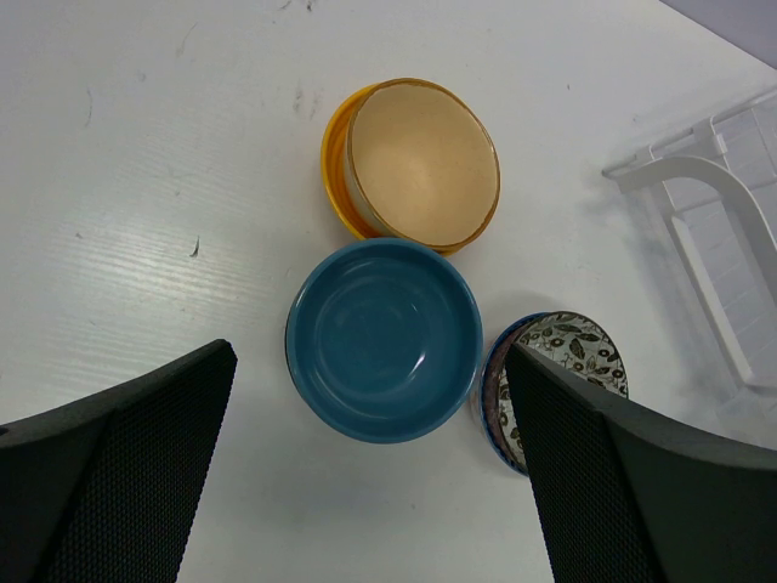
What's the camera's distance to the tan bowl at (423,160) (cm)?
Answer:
That's 35.3 centimetres.
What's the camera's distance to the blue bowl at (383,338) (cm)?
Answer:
That's 30.9 centimetres.
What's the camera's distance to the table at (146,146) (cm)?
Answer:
That's 31.3 centimetres.
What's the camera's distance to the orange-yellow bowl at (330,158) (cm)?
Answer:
That's 30.2 centimetres.
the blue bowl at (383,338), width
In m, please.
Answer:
0.117 metres wide.
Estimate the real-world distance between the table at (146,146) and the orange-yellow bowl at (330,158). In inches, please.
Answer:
About 4.9 inches.
